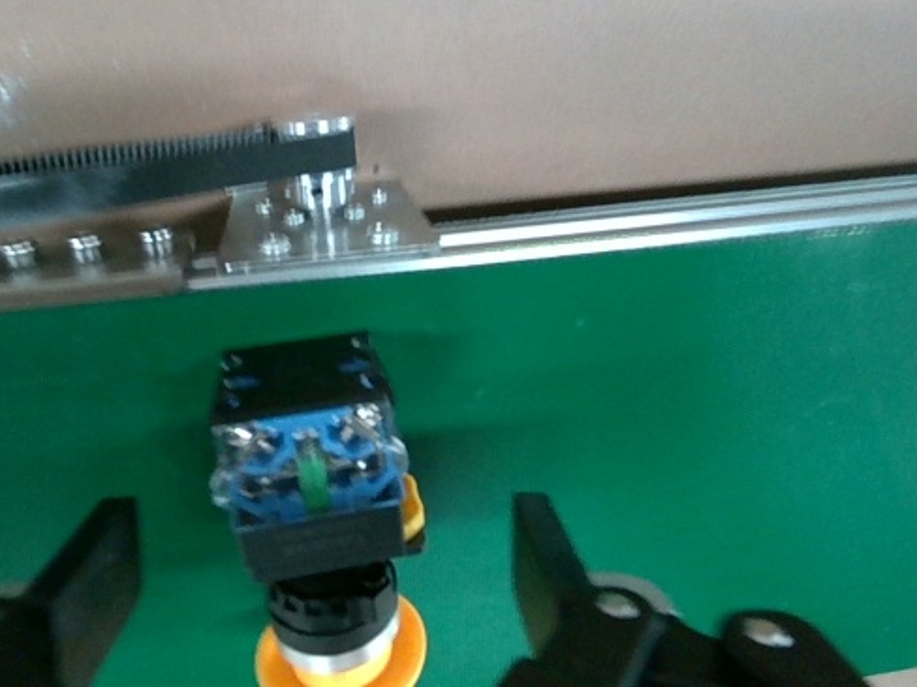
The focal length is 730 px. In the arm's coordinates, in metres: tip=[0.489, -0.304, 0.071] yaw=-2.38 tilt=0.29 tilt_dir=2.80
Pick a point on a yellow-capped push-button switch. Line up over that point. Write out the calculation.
Yellow-capped push-button switch: pixel (314, 492)
Going straight down, the gripper lands at: (328, 519)
Gap right in the image ≈ -0.003 m
Gap up in the image ≈ 0.022 m
Image right, in the arm's axes = (cos(yaw), sin(yaw)) = (cos(-2.38), sin(-2.38)) = (-0.724, -0.690)
Image up, in the arm's axes = (-sin(yaw), cos(yaw)) = (0.690, -0.724)
Move = gap right · image right + gap up · image up = -0.003 · (-0.724, -0.690) + 0.022 · (0.690, -0.724) = (0.017, -0.014) m
New position = tip + move = (0.489, -0.304) + (0.017, -0.014) = (0.506, -0.318) m
Distance to move = √(0.017² + (-0.014)²) = 0.022 m
Lined up before the move (within 0.02 m)? 0.022 ≥ 0.02, so no
